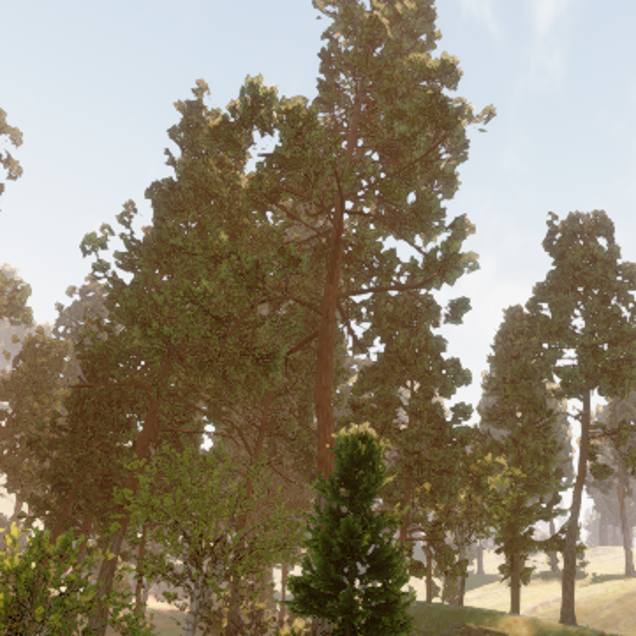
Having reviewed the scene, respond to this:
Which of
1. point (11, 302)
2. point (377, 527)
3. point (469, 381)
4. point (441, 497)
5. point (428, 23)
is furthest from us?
point (11, 302)

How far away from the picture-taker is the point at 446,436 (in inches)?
1427

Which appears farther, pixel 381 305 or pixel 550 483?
pixel 550 483

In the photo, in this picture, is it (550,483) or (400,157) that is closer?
(400,157)

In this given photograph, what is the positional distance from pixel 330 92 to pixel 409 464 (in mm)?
26878

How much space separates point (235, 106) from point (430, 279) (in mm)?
14683

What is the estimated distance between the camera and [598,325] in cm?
3913

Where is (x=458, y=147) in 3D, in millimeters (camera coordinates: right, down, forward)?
(9435, -11213, 40297)

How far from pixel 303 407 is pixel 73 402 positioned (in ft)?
56.0

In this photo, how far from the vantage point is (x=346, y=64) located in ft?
139

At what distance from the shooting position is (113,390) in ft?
136

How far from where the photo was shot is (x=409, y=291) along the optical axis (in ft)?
126

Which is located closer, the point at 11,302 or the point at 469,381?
the point at 469,381

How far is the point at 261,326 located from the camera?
3627 cm

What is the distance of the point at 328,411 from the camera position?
31.0 m

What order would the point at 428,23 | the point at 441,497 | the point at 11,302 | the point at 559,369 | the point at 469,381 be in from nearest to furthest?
the point at 441,497 → the point at 469,381 → the point at 559,369 → the point at 428,23 → the point at 11,302

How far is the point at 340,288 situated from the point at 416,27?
1974cm

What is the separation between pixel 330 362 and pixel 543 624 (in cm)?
2188

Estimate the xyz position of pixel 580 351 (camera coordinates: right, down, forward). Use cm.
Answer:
(1774, 249, 3891)

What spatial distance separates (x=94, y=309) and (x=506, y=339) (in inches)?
2047

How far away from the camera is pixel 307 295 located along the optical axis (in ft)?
137

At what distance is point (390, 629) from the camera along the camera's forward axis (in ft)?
50.3

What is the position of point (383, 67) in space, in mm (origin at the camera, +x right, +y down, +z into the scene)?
(4382, -16802, 41494)
